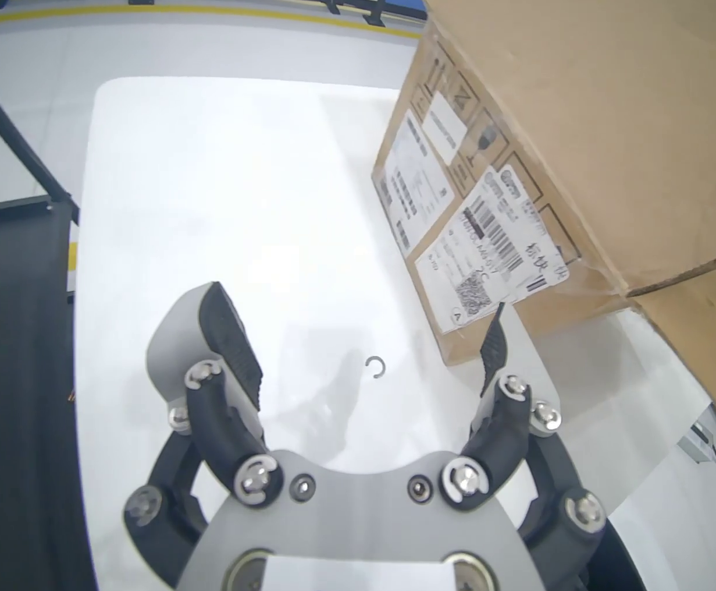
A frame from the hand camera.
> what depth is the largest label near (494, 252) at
0.183 meters.
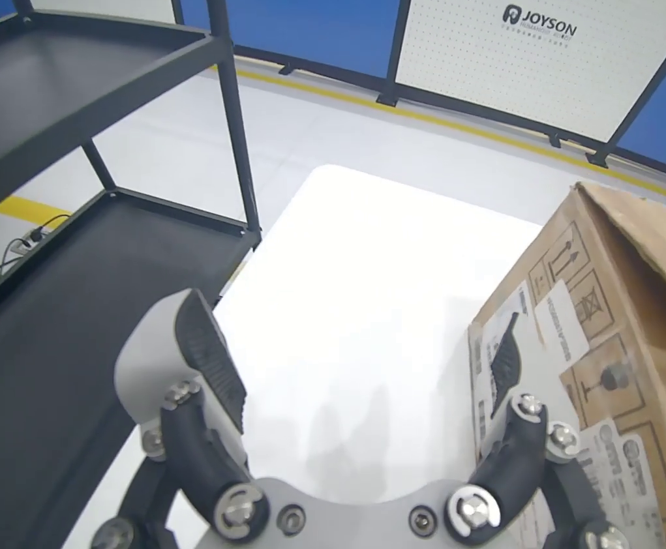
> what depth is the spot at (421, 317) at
0.302 meters.
